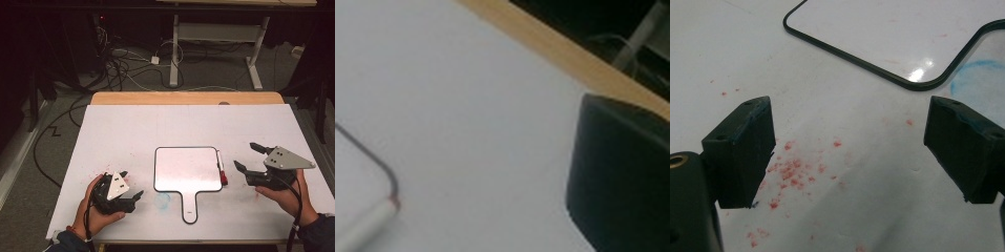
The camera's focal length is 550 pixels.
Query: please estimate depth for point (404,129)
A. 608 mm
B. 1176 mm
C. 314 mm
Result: C
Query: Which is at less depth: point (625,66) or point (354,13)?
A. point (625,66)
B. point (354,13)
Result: B
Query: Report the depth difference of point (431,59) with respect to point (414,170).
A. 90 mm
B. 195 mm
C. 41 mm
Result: A
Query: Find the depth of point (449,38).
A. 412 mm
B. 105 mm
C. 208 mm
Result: A
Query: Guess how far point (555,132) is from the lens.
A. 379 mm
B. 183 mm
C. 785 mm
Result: A
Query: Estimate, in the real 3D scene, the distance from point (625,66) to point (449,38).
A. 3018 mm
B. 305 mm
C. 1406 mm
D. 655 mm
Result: C
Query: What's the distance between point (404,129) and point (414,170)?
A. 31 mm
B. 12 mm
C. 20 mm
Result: A
